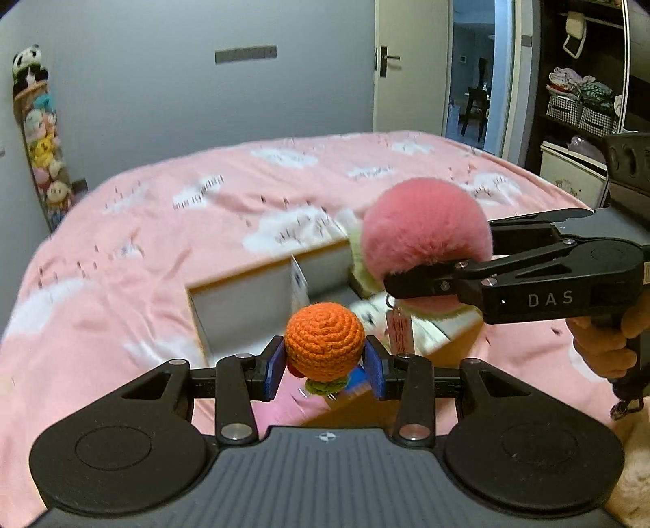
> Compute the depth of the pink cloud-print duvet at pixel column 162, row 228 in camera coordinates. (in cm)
Roughly 65.1 centimetres
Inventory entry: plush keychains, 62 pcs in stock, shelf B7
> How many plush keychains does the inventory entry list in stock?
62 pcs
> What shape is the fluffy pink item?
It is round, like a ball.
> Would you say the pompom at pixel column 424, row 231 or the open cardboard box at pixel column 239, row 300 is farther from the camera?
The open cardboard box
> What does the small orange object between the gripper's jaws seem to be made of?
It seems to be made of crocheted yarn.
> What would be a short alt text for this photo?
Grippers holding soft items over a bed
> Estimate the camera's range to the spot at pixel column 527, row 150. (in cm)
Roughly 180.9 centimetres
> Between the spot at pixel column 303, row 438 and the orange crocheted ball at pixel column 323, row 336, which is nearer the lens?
The spot at pixel column 303, row 438
